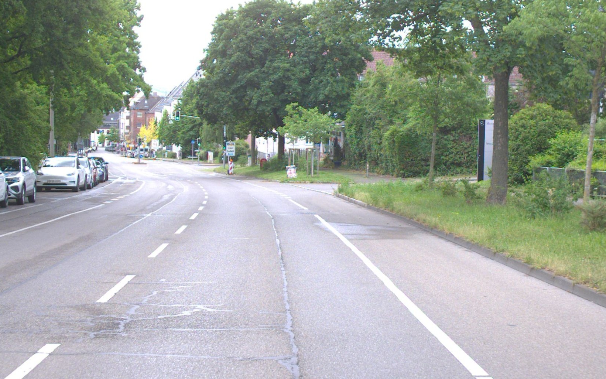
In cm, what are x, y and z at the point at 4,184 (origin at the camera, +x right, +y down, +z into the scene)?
(-847, -15, 3580)

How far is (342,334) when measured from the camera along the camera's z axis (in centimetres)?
1126

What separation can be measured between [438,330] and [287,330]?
4.60 ft

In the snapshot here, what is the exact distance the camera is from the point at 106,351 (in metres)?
10.1

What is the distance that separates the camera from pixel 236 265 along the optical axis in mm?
18388

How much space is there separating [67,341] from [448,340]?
3273 mm

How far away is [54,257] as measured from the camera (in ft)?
63.3

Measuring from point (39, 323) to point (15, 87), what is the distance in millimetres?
40941

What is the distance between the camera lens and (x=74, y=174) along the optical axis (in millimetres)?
56244

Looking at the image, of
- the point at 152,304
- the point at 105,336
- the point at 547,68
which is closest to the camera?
the point at 105,336

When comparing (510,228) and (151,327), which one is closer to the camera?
(151,327)

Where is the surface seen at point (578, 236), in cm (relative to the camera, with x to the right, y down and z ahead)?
(457, 77, 2100)

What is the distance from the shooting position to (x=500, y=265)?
62.3 feet

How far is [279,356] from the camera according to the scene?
992 cm

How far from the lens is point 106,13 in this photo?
45.3 m

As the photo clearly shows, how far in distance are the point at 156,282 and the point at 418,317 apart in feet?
14.1

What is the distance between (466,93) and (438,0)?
37.7 feet

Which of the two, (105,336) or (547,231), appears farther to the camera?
(547,231)

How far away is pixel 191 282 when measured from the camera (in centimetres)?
1584

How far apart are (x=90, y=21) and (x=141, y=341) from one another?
3537 cm

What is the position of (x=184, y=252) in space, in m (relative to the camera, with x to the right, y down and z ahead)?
(-1.92, 1.02, 20.52)

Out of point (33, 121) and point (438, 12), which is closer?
point (438, 12)

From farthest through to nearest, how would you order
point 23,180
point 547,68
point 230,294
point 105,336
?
point 23,180, point 547,68, point 230,294, point 105,336
